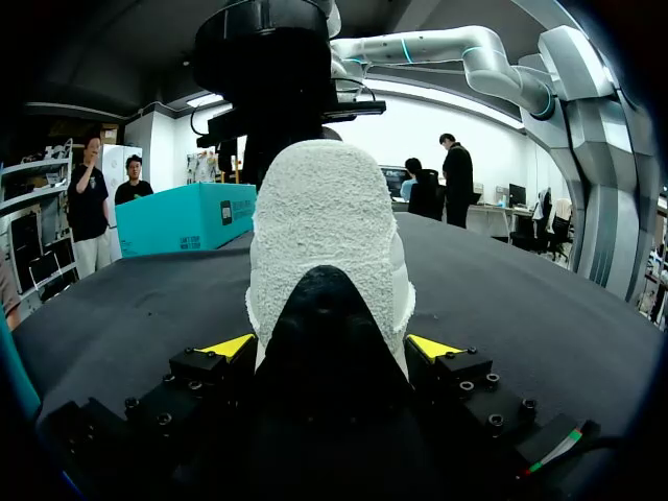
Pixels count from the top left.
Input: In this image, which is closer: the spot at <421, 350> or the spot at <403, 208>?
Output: spot at <421, 350>
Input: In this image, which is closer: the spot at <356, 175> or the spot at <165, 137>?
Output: spot at <356, 175>
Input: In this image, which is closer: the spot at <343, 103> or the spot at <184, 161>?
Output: spot at <343, 103>
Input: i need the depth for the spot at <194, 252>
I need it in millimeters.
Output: 363
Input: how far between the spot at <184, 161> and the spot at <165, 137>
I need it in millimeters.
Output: 609
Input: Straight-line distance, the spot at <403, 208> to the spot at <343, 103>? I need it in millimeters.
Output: 2283
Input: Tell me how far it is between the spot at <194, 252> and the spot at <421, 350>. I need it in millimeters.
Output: 414
